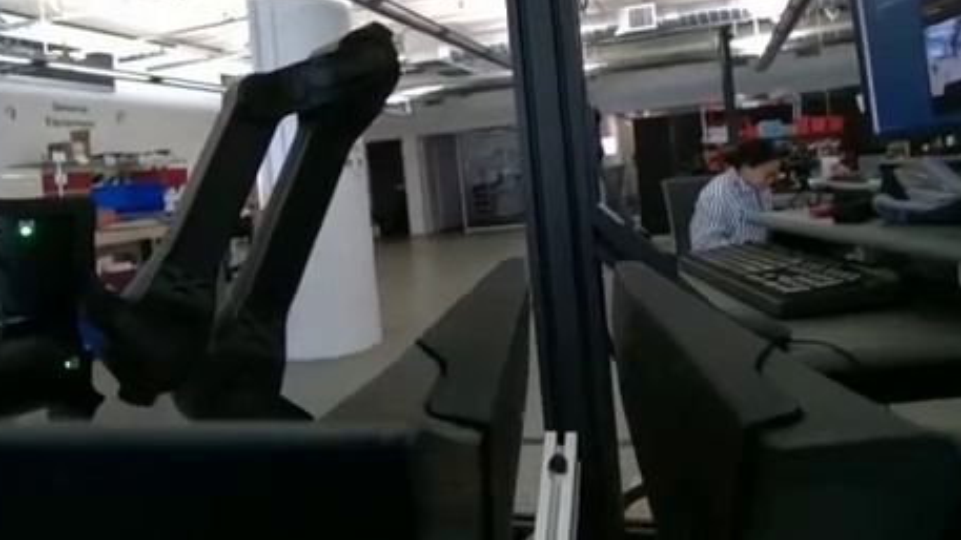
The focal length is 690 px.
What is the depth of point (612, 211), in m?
0.40
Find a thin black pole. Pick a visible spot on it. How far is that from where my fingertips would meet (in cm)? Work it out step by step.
Where the fingertips would meet: pixel (573, 287), depth ≈ 10.9 cm
Thin black pole: pixel (556, 122), depth ≈ 39.2 cm
Ahead = object depth - fingertip depth = 39.2 - 10.9 = 28.3 cm
Right of the fingertips ≈ 1.8 cm
Down from the fingertips ≈ -4.6 cm
Distance = sqrt(ahead^2 + right^2 + down^2) = sqrt(28.3^2 + 1.8^2 + (-4.6)^2) = 28.7 cm
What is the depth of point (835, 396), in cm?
6.4
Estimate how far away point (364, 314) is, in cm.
412.2
